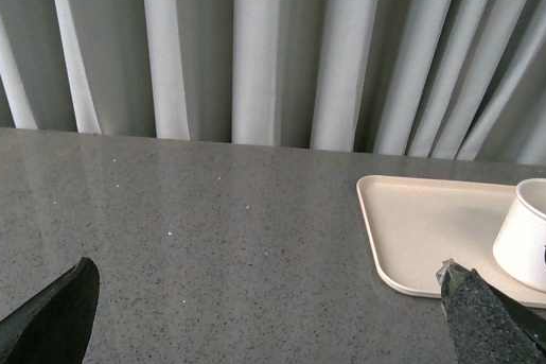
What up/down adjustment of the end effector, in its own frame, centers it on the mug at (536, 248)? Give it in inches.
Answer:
down by 7.5
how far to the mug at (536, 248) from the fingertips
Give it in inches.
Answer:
16.9
